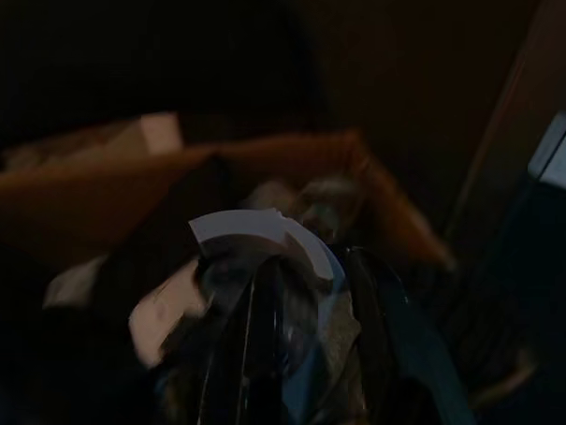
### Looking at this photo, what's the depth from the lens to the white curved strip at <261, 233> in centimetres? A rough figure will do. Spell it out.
eleven centimetres

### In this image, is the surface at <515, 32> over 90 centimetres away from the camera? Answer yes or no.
no

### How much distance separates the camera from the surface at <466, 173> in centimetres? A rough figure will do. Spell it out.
fifty-two centimetres

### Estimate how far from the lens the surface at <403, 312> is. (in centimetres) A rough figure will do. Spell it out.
eight centimetres

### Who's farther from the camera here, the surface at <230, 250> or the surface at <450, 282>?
the surface at <450, 282>

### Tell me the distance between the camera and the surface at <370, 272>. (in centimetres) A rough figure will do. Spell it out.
nine centimetres

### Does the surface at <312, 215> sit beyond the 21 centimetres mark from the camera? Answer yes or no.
yes

